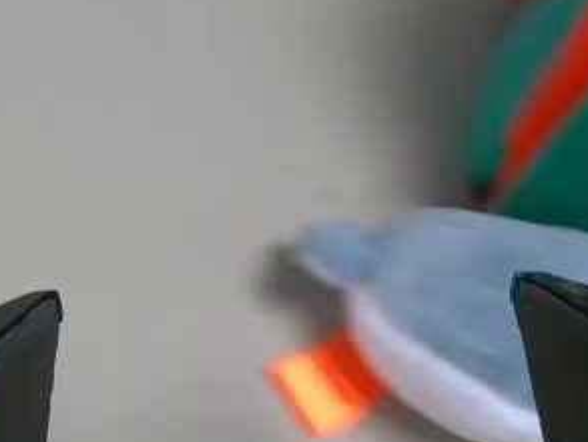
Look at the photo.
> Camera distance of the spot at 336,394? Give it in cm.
23.2 cm
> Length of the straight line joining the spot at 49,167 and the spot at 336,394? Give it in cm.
11.1 cm
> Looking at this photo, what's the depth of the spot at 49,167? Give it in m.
0.242 m
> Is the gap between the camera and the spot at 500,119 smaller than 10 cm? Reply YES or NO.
NO
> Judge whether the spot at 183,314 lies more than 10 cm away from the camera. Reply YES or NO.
YES
